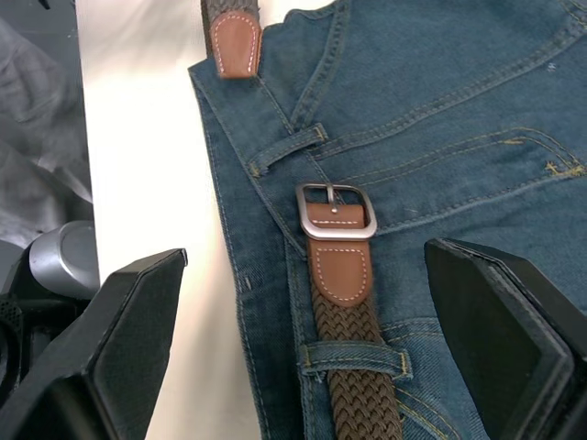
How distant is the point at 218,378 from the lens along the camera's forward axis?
0.200 meters

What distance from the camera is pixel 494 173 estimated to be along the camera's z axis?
0.686ft

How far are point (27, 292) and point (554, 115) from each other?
475 mm

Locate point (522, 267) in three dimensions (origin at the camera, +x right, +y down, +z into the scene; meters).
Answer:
(0.046, 0.010, 0.071)

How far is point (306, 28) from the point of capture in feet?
0.947

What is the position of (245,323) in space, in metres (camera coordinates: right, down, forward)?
(-0.025, 0.057, 0.195)

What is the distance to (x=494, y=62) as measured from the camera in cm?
24.6

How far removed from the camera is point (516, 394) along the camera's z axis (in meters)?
0.062

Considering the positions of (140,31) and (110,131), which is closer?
(110,131)

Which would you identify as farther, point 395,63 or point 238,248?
point 395,63

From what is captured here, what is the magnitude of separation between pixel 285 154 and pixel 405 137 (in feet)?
0.257

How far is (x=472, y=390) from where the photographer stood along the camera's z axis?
0.245 feet

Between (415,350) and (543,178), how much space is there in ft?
0.406

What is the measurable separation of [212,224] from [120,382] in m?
0.181

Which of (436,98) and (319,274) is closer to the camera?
(319,274)

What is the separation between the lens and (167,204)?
25.5 centimetres

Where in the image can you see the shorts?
(441,110)

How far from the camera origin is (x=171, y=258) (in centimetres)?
9.2
